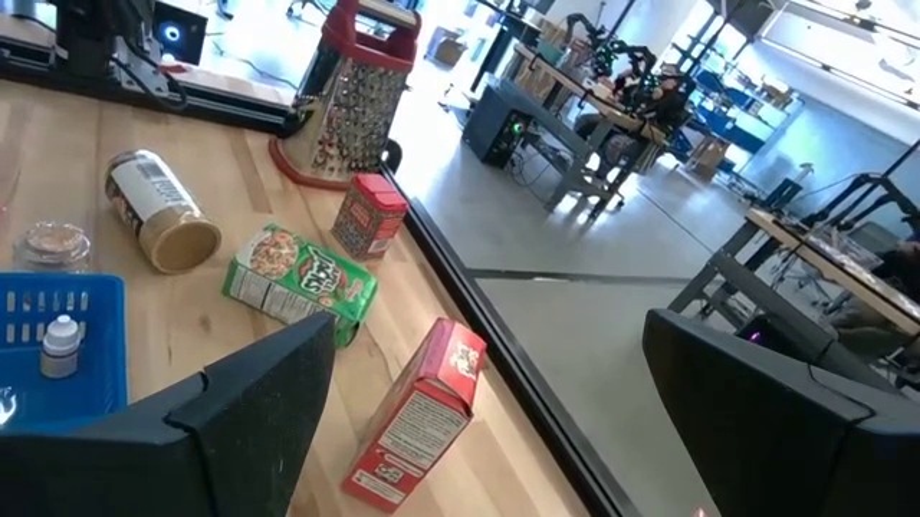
Centring the small white-capped bottle horizontally in the frame: does it need to travel right or left? Right
Relative to the small white-capped bottle at 62,332, how far left/right, up/down and forward/back is the red carton at 423,415, using the camera's directions? Right: 22.2 centimeters, then down: 5.0 centimeters, then forward: 0.1 centimeters
